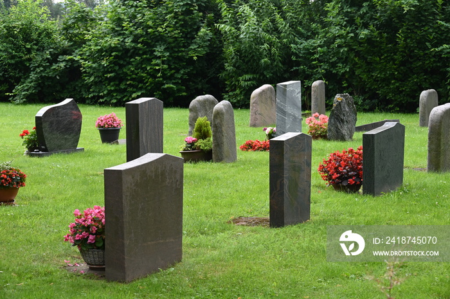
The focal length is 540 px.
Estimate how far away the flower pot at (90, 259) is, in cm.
550.8
